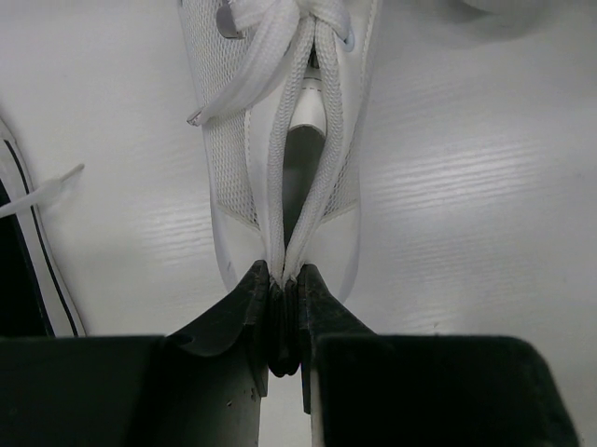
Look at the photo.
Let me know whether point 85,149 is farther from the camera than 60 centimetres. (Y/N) N
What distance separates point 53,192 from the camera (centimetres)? 25.4 centimetres
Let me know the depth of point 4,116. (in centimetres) 25.5 centimetres
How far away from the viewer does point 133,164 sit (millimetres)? 250 millimetres
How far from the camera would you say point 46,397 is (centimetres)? 3.1 centimetres
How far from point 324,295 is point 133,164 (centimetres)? 20.1 centimetres
